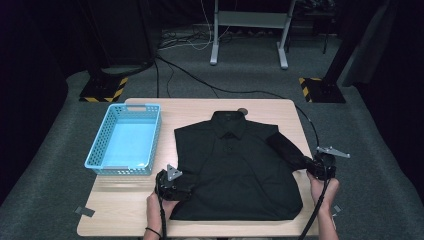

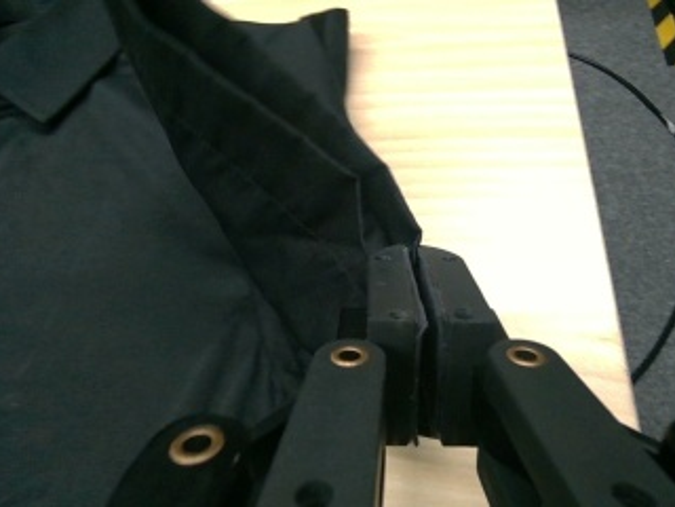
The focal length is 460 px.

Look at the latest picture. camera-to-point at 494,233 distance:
17.8 centimeters.
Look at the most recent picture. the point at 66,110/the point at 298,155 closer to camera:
The point at 298,155.
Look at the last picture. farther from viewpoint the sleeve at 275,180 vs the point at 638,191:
The point at 638,191.
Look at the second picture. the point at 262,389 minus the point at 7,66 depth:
-10.8 centimeters.
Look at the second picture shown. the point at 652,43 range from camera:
115.3 centimeters.
